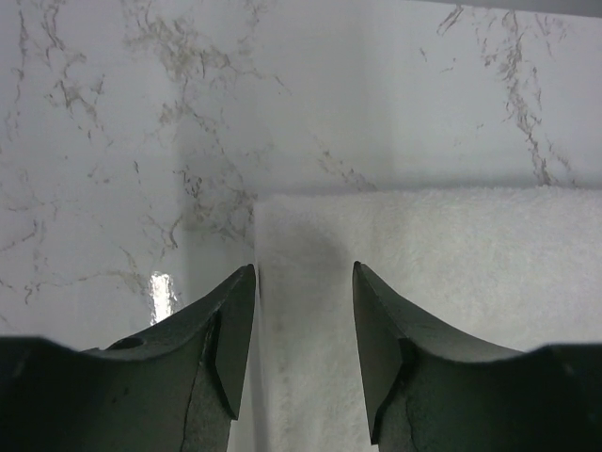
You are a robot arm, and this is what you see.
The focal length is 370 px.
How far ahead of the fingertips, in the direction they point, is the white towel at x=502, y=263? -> 1.6 centimetres
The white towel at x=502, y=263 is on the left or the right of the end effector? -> right
